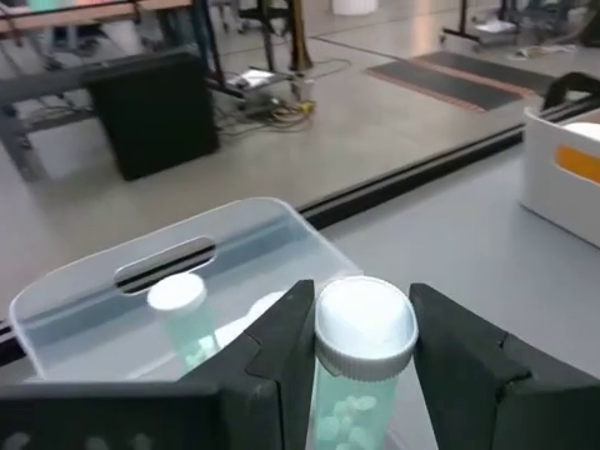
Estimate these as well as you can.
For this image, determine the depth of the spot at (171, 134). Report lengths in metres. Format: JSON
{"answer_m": 2.39}

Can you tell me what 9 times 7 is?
63

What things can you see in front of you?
Capped bottles, a clear bin, a white container, a table, floor mats, cables

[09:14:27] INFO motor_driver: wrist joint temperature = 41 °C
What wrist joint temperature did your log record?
41 °C

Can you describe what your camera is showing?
My black gripper fingers are around a translucent green bottle with a white cap, in front of a clear plastic bin holding another such bottle on a grey table.

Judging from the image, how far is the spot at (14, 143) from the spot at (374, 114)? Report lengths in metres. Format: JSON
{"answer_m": 2.25}

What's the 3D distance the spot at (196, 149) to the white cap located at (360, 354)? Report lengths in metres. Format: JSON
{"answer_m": 2.55}

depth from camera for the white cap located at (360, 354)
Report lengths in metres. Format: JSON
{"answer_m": 0.09}

